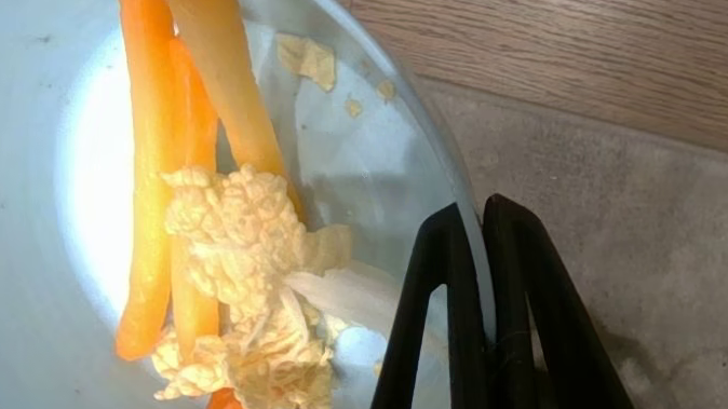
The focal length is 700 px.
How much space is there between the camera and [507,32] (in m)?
0.683

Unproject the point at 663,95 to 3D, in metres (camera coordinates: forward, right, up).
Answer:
(0.660, 0.292, 0.106)

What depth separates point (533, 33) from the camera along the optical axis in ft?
2.225

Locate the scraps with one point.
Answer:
(203, 239)

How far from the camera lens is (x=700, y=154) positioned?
2.176 feet

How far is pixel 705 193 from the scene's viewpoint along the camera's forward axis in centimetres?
66.9

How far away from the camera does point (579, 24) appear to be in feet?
2.186

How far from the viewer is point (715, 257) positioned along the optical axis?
67.9 cm

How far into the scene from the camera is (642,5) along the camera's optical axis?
64.9 cm

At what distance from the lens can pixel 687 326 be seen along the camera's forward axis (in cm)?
69.9

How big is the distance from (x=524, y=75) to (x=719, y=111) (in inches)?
7.56

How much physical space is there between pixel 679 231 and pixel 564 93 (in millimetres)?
184

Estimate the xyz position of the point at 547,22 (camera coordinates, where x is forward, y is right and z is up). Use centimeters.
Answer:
(67.3, 17.8, 17.6)

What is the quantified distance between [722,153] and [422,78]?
1.000 ft

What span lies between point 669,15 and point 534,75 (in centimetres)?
13.6
